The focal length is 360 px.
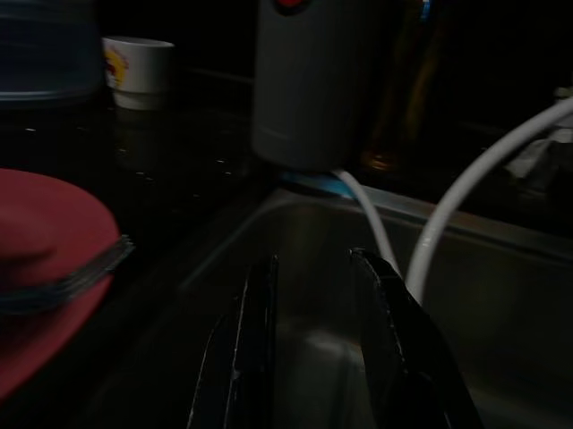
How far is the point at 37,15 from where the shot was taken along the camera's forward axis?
15.87 inches

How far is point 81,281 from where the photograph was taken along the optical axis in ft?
0.513

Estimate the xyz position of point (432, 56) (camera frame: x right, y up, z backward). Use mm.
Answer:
(141, 144, -340)

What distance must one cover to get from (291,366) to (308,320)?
5.3 centimetres

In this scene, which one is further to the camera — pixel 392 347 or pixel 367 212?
pixel 367 212

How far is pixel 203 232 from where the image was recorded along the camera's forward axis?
0.847ft

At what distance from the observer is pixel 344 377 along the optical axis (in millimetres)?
380

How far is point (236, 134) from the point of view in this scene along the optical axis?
1.452 feet

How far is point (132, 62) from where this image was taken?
1.456 feet

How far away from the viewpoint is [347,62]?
31.9 cm

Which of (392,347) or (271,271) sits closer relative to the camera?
(392,347)

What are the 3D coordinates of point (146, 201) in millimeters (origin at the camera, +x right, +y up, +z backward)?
(-98, 5, -258)

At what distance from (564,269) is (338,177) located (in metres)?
0.221

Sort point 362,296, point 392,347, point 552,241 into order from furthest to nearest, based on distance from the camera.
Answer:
point 552,241 > point 362,296 > point 392,347

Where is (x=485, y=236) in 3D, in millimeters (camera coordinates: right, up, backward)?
(192, -27, -342)

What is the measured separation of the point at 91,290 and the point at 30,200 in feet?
0.312

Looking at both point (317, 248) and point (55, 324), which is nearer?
point (55, 324)

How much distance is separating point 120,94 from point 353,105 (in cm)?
30.5

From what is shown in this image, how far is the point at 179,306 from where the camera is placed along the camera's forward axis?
22.7cm

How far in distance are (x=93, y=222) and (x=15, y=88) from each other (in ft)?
1.119

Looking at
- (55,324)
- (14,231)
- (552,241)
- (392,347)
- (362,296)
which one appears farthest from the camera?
(552,241)

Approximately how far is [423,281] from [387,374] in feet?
0.546

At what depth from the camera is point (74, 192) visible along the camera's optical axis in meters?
0.209
